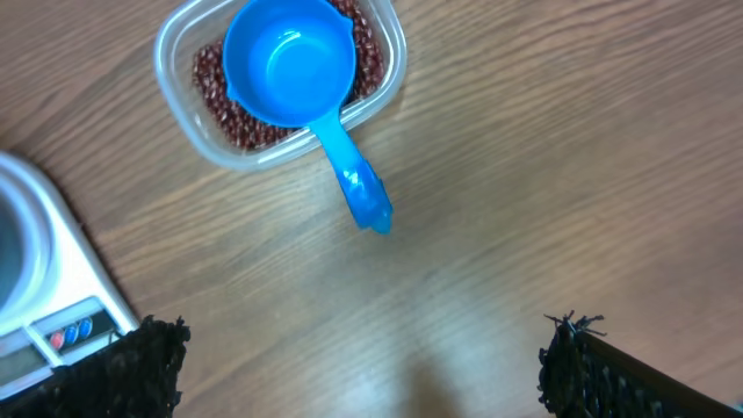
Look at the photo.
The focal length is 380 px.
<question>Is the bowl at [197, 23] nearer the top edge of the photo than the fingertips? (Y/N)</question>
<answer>Y.</answer>
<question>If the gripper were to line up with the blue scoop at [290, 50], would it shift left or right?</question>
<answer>left</answer>
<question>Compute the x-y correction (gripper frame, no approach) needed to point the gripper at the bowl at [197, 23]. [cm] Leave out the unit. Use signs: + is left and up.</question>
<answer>11.5, 7.9</answer>
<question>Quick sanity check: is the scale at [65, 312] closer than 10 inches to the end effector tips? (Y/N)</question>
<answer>N.</answer>
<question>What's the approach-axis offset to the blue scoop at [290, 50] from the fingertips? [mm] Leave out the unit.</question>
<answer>232</answer>
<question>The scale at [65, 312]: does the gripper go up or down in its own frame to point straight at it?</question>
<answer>down</answer>
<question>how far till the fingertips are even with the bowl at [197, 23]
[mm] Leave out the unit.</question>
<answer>206</answer>
